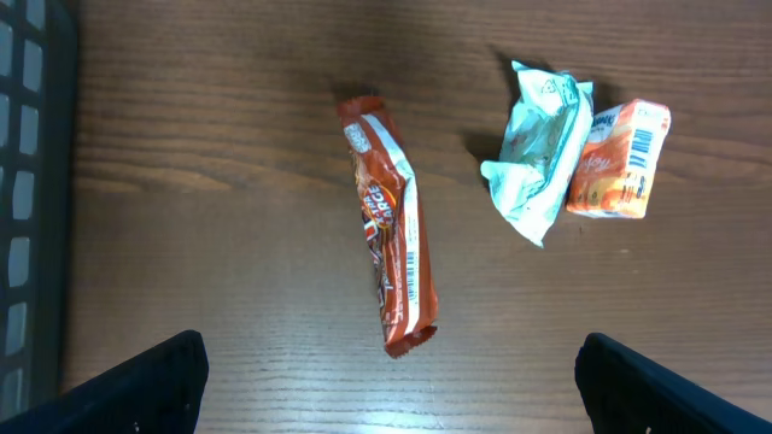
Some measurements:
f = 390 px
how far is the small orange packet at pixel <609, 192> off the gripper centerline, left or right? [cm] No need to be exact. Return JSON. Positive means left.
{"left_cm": -14}

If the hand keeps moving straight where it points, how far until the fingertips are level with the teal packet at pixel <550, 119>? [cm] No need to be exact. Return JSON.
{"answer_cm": 19}

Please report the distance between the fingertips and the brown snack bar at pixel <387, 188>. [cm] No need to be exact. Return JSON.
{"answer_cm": 17}

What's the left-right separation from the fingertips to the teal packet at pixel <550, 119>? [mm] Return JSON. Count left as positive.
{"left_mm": -106}

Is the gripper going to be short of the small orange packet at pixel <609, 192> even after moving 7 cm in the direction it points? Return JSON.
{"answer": true}

